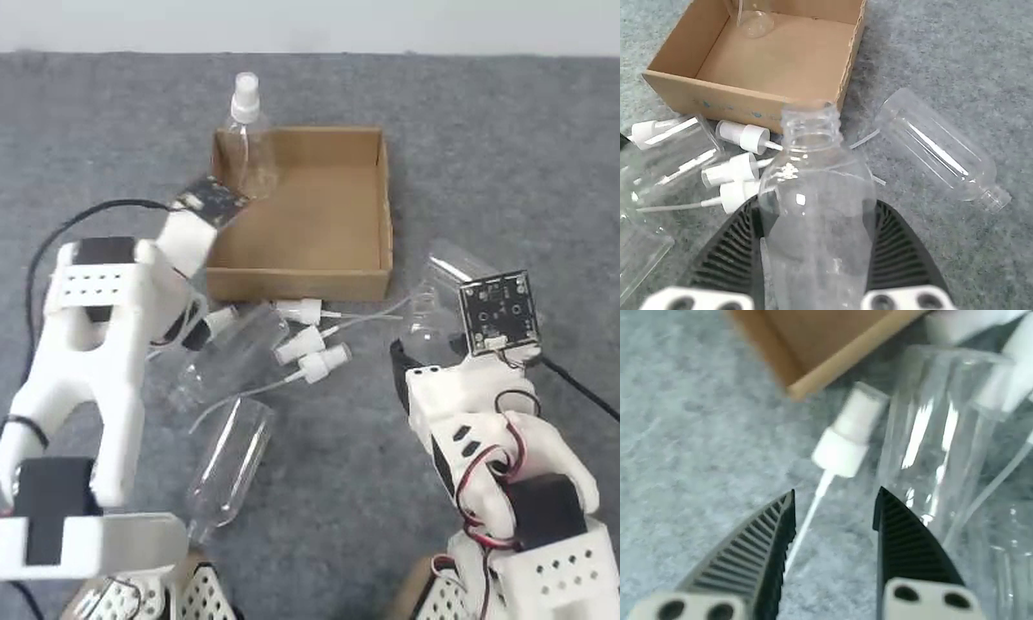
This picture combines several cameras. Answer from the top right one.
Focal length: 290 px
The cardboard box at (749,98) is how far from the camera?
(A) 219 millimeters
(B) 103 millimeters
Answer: A
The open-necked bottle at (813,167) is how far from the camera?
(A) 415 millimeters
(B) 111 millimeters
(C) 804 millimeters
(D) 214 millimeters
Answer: B
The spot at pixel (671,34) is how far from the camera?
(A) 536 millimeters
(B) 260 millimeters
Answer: B
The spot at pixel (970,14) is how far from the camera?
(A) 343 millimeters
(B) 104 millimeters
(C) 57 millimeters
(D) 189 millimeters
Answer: A
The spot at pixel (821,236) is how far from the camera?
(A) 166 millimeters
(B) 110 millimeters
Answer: B
